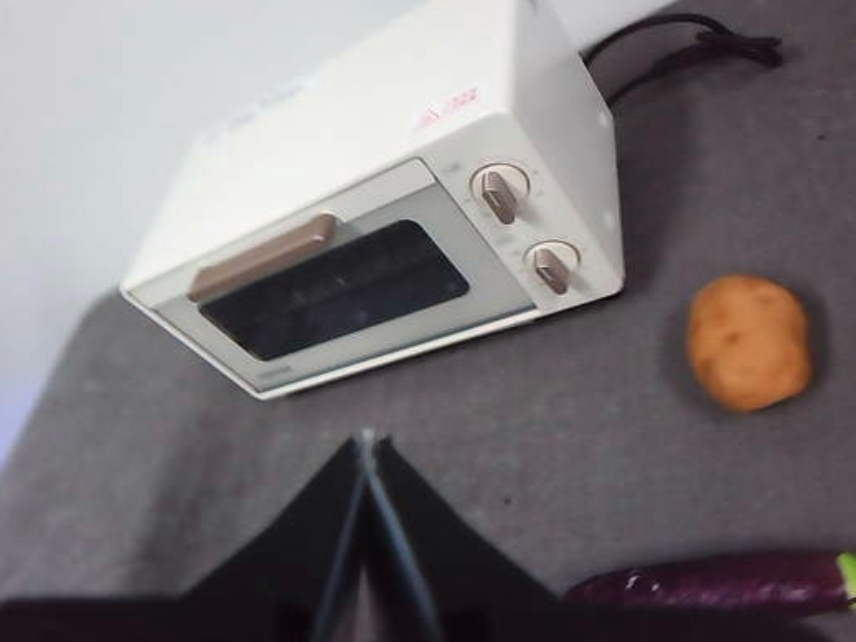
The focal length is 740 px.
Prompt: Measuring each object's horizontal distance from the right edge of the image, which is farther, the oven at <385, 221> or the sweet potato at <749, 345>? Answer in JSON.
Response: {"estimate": "the oven"}

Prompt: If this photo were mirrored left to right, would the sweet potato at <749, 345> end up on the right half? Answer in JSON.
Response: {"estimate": "no"}

